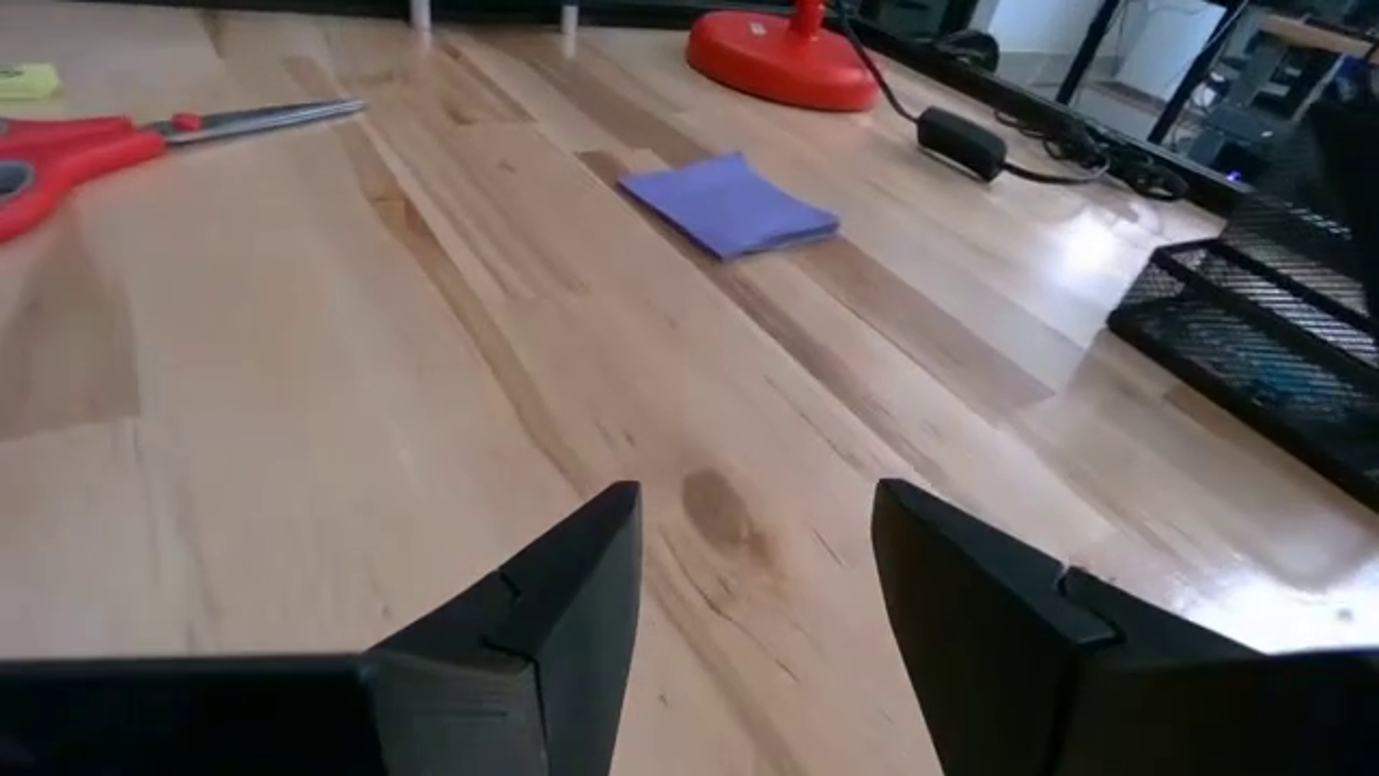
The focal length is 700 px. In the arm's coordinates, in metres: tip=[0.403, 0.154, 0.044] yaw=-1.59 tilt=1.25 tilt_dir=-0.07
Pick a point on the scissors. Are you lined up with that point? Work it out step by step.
Scissors: pixel (130, 147)
Going straight down, the gripper lands at: (713, 687)
Gap right in the picture ~ -0.216 m
Gap up in the picture ~ 0.176 m
Picture right, in the arm's axes = (cos(yaw), sin(yaw)) = (cos(-1.59), sin(-1.59)) = (-0.019, -1.000)
Picture up, in the arm's axes = (-sin(yaw), cos(yaw)) = (1.000, -0.019)
Move = gap right * picture right + gap up * picture up = -0.216 * (-0.019, -1.000) + 0.176 * (1.000, -0.019) = (0.180, 0.213) m
Goal = tip + move = (0.403, 0.154) + (0.180, 0.213) = (0.583, 0.367) m
Length of the move = sqrt(0.180**2 + 0.213**2) = 0.279 m
Lined up (within 0.02 m)? 0.279 >= 0.02, so no
